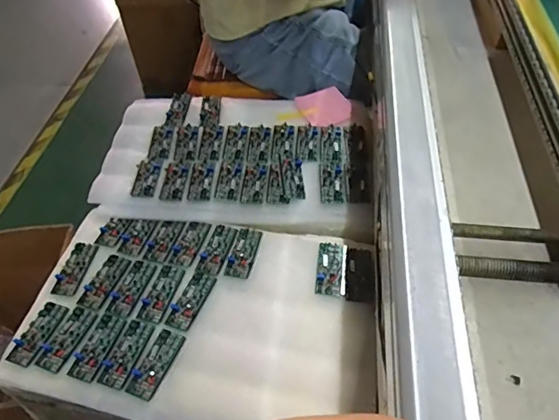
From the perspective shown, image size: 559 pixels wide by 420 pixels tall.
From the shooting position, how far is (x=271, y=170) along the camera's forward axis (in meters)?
0.748

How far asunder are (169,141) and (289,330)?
15.49 inches

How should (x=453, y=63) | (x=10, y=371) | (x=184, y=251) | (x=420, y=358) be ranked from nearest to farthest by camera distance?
1. (x=420, y=358)
2. (x=10, y=371)
3. (x=184, y=251)
4. (x=453, y=63)

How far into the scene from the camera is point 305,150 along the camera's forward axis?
77.5cm

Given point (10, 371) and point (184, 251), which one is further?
point (184, 251)

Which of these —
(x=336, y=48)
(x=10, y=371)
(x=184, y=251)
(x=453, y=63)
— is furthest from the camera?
(x=336, y=48)

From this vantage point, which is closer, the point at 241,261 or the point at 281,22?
the point at 241,261

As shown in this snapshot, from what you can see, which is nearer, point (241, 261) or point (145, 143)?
point (241, 261)

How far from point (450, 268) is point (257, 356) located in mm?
291

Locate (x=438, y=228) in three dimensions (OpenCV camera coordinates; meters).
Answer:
(0.132, 0.016, 0.392)

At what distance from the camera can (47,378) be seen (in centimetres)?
55.7

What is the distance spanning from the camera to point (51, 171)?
5.680 ft

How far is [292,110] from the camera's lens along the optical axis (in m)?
0.846

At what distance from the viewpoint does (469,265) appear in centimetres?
46.2

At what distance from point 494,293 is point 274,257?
11.36 inches

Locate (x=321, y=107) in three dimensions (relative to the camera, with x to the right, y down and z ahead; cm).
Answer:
(7.5, -18.4, 85.1)

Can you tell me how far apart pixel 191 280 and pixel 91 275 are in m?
0.138

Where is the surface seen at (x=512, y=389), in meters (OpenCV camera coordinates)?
(0.205, 0.158, 0.416)

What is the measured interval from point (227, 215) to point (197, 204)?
5.0 centimetres

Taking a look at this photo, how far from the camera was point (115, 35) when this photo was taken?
2301mm

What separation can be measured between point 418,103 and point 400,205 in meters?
0.146

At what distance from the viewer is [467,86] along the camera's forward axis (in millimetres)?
712

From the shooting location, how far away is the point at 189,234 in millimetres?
689
